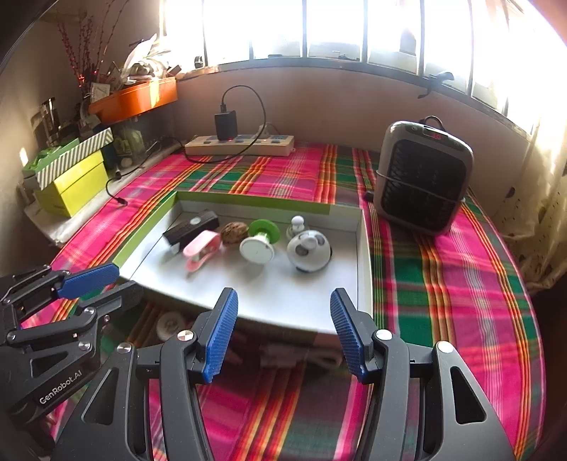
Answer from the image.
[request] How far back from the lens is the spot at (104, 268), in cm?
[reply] 12.5 cm
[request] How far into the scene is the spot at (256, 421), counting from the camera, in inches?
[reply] 4.3 in
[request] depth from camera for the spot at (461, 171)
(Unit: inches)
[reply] 6.7 in
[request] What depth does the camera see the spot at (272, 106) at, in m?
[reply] 0.469 m
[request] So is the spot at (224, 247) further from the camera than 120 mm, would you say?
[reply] yes
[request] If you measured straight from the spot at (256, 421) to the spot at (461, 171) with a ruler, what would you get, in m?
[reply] 0.298 m
